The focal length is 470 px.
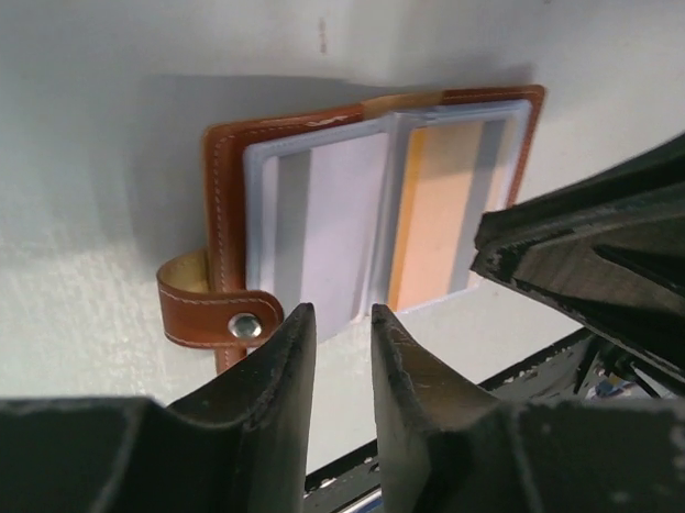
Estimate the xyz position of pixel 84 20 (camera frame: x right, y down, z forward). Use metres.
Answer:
(-0.062, -0.057, 0.113)

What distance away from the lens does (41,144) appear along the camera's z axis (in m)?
0.121

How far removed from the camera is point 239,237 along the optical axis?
0.506 feet

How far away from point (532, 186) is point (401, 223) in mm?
102

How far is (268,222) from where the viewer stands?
0.153 meters

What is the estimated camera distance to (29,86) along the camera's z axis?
0.114 m

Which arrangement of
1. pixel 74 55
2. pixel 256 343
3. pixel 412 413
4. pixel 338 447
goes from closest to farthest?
pixel 412 413
pixel 74 55
pixel 256 343
pixel 338 447

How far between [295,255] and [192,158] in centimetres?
4.6

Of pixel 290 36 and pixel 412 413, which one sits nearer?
pixel 412 413

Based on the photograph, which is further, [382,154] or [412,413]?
[382,154]

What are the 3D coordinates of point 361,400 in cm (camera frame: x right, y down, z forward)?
(1.1, 8.2, 26.8)

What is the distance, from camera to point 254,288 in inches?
6.36

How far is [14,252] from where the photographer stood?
13.1 centimetres

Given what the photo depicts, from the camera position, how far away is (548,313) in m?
0.346

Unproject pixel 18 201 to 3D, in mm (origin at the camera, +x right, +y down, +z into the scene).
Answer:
(-86, -15, 125)

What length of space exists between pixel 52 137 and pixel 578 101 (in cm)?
23.0

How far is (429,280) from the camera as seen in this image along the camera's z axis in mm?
219

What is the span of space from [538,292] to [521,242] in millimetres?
18

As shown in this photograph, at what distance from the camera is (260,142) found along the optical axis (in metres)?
0.144

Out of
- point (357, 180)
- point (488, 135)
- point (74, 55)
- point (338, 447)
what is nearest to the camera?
point (74, 55)

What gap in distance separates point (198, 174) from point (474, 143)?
10.9cm

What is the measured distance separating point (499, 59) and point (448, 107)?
0.110ft
